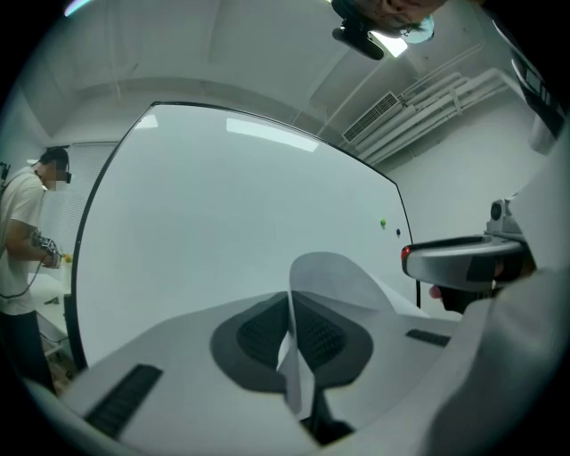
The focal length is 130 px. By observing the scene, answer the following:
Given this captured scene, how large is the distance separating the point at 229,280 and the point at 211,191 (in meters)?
0.17

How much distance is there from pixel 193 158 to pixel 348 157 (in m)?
0.53

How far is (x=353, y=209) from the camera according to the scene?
385mm

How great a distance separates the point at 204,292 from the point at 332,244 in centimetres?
28.5

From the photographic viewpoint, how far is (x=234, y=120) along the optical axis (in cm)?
30.6

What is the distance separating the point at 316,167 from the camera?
1.225 feet

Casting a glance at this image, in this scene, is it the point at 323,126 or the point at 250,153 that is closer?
the point at 250,153

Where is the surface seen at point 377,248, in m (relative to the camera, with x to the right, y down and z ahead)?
(0.301, 0.068, 0.388)

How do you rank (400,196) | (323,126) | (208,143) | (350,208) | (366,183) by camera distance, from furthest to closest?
(323,126), (400,196), (366,183), (350,208), (208,143)

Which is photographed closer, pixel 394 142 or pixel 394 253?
pixel 394 253

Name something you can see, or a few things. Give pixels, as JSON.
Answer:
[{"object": "white shirt", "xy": [20, 283]}, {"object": "sheet", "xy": [333, 284]}]

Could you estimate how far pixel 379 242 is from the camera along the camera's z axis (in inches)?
15.81

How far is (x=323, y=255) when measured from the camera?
29.5cm

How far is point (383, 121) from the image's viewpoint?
3.653 feet

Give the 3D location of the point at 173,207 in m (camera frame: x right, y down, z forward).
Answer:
(-0.202, -0.037, 0.200)

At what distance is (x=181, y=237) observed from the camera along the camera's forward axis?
0.20 meters

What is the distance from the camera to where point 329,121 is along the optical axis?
5.193ft

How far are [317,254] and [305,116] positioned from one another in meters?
2.09
